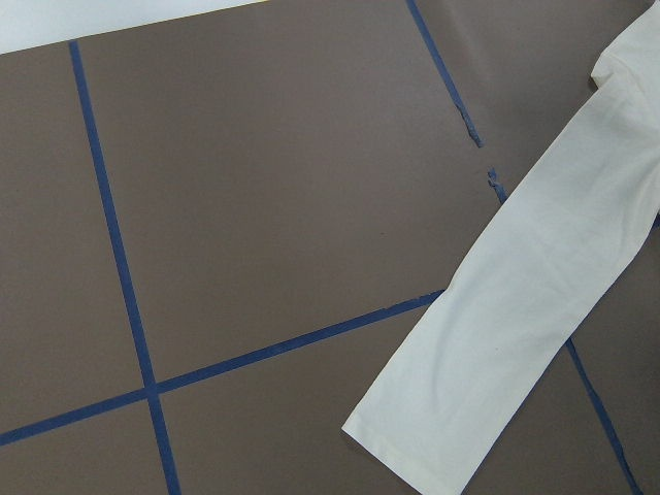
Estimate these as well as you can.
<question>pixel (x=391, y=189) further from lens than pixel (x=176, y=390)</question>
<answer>yes</answer>
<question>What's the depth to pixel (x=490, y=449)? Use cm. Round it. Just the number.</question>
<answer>45</answer>
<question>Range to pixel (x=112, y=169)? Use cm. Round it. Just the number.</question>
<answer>50</answer>
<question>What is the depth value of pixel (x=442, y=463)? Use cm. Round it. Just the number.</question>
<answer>44</answer>
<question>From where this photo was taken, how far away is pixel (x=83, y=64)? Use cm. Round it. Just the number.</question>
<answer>53</answer>
